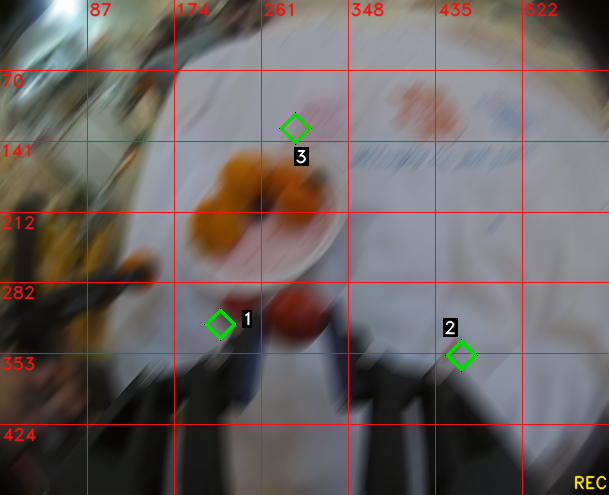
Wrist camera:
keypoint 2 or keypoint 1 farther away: Keypoint 1.
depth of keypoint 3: 327 mm.
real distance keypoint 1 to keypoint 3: 295 mm.
